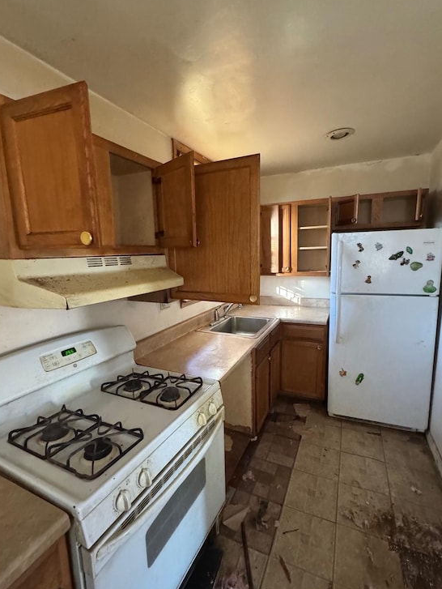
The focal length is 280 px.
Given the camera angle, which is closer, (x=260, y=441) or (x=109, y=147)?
(x=109, y=147)

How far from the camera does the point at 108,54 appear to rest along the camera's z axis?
1.20 meters

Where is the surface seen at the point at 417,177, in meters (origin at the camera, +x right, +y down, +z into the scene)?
(1.81, -1.08, 2.53)

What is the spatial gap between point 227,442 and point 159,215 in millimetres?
1752

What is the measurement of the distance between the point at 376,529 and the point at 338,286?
1.56 m

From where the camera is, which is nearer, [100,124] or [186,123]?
[100,124]

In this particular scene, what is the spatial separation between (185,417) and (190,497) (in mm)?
358

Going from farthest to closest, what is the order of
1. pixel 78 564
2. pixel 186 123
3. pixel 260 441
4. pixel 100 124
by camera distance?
pixel 260 441
pixel 186 123
pixel 100 124
pixel 78 564

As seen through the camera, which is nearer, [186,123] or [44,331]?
[44,331]

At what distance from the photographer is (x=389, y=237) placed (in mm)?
2105

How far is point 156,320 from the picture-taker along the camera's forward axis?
2.04 meters

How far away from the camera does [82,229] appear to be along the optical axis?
920mm

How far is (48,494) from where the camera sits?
0.80m

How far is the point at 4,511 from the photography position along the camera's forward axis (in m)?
0.75

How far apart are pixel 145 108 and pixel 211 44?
657 mm

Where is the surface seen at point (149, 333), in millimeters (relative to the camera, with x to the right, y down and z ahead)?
(-496, 272, 1976)

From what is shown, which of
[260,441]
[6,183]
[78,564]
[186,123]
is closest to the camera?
[78,564]

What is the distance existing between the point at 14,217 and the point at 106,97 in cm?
98

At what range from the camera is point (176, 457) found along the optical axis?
110 centimetres

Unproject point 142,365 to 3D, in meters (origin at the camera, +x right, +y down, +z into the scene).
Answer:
(-0.47, 0.43, 1.71)

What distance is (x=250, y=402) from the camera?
2.13 metres

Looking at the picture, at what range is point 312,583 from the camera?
1281mm

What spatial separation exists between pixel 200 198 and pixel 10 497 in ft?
4.58
